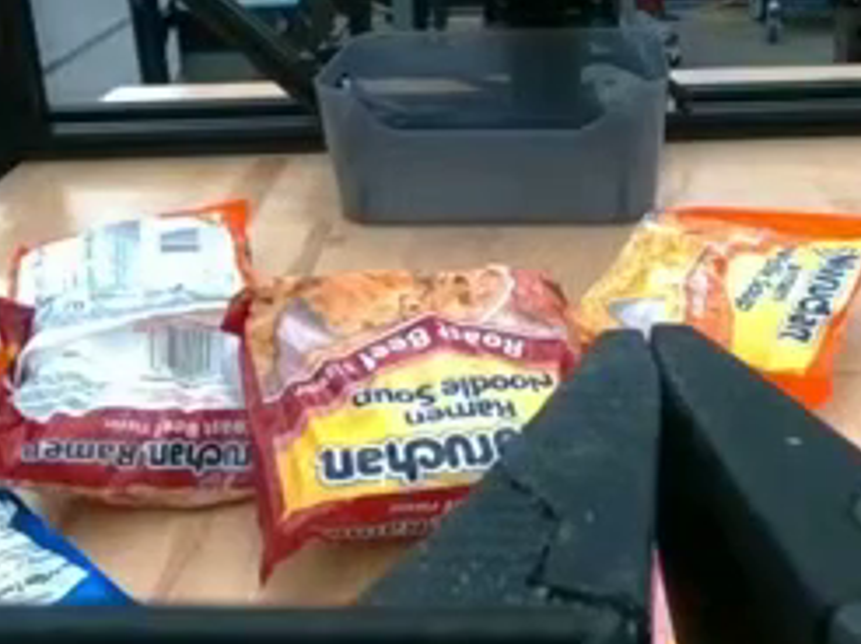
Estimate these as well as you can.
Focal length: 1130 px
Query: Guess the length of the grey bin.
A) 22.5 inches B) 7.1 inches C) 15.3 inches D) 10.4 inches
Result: B
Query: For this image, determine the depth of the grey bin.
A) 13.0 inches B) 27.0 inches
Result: B
